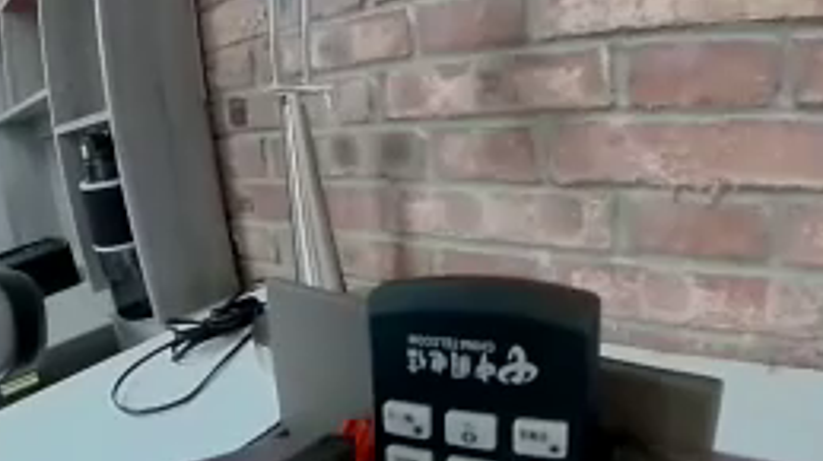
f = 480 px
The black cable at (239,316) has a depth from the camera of 49 centimetres.
